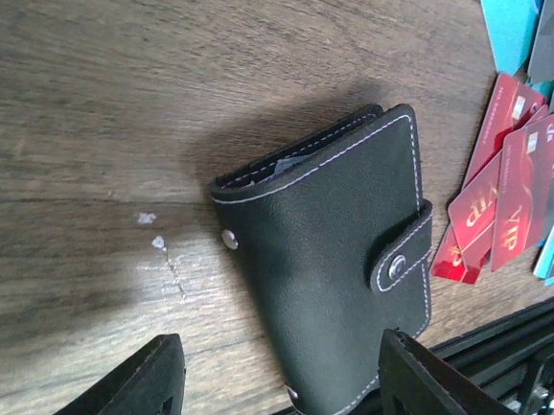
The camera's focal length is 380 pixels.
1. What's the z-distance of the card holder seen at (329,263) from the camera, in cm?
approx. 12.0 cm
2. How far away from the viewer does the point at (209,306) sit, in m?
approx. 0.125 m
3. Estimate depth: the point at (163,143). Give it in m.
approx. 0.101 m
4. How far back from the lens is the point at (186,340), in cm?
approx. 12.3 cm
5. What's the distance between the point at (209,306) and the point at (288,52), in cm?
approx. 8.5 cm
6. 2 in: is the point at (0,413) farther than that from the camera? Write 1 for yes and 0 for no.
1
